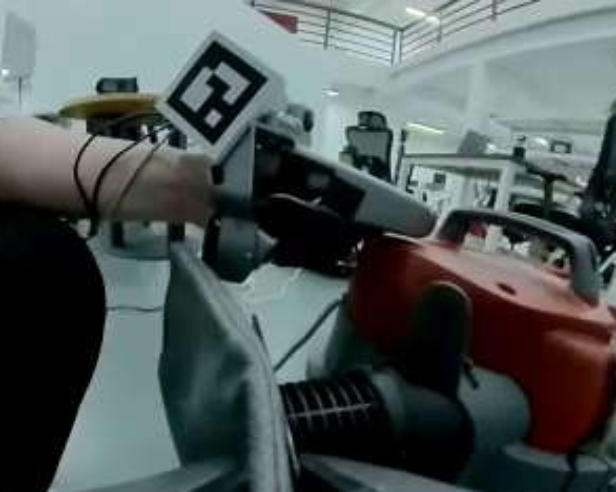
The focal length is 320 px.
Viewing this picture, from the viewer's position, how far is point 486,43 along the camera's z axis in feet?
12.462

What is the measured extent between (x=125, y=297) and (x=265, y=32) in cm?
408.4

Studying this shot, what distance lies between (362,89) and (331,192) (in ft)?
24.583

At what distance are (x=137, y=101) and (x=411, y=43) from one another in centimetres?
647.2

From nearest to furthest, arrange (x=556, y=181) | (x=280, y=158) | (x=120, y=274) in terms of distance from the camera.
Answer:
(x=280, y=158), (x=120, y=274), (x=556, y=181)

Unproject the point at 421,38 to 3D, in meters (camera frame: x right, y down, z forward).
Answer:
(2.183, -3.996, 5.592)

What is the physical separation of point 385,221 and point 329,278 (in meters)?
1.376

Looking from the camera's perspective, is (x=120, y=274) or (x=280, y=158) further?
(x=120, y=274)

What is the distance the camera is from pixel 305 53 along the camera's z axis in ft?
14.061

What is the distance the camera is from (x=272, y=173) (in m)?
0.213

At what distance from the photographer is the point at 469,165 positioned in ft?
6.535

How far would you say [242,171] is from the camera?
0.199m

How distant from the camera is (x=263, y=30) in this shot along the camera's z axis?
12.528 ft

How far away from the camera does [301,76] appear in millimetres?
4328

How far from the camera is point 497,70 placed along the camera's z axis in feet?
13.471

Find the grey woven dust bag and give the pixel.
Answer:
[230, 375]

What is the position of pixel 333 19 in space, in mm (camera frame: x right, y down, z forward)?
(533, -4340, 5615)
